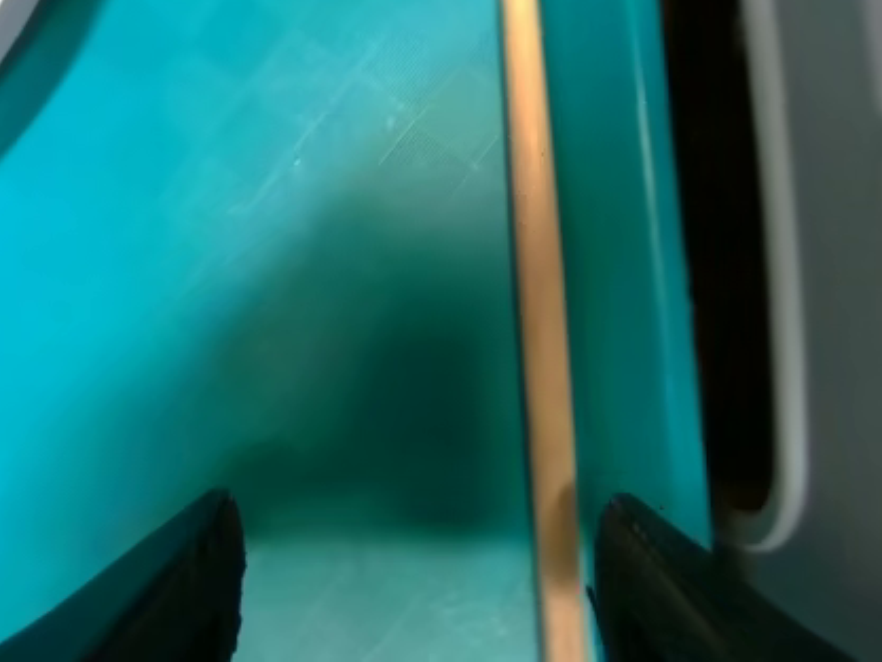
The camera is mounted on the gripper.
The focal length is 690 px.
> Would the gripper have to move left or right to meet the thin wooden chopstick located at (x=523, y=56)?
The answer is right.
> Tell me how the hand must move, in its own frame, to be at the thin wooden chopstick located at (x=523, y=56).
It's 0.7 inches to the right, 2.3 inches up and 1.8 inches forward in the gripper's frame.
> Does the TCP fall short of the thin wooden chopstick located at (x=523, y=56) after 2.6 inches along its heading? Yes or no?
no
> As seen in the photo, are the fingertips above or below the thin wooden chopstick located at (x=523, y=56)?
In the photo, the fingertips are below the thin wooden chopstick located at (x=523, y=56).
